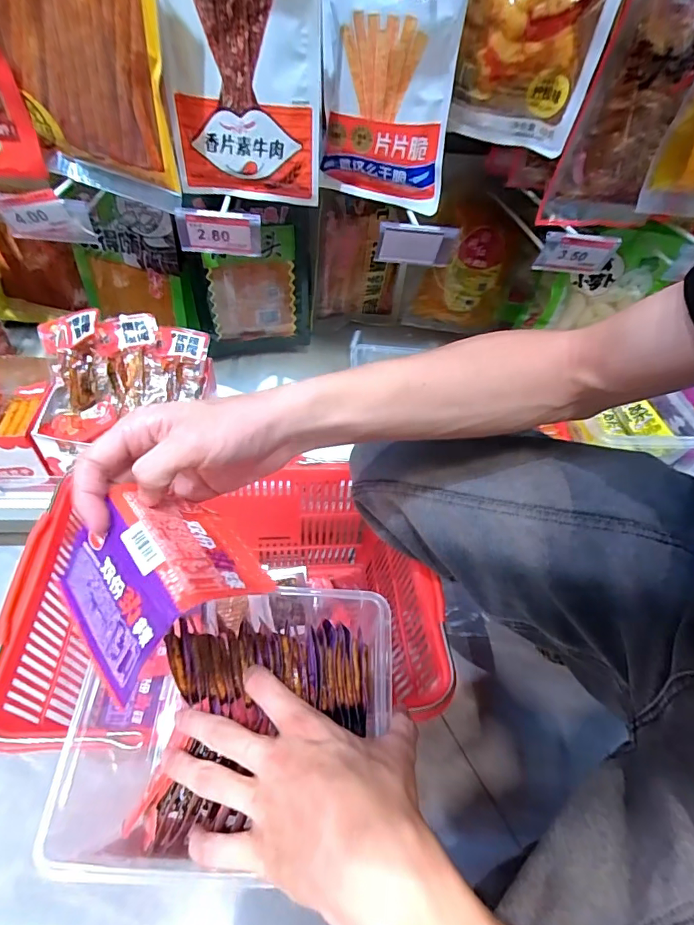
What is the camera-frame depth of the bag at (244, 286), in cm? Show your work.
Opposite edges: (248, 200), (248, 355)
Real size across the view ≈ 24.8 cm
Apparent size = 355 − 200 = 155 px
Focal length ≈ 470 px
Distance = focal length × real size / apparent size = 470 × 24.8 / 155 = 75.2 cm
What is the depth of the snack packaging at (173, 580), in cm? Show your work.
Opposite edges: (89, 651), (238, 536)
Real size across the view ≈ 10.9 cm
Apparent size = √((238 − 89)² + (651 − 536)²) = 188 px
Distance = focal length × real size / apparent size = 470 × 10.9 / 188 = 27.2 cm
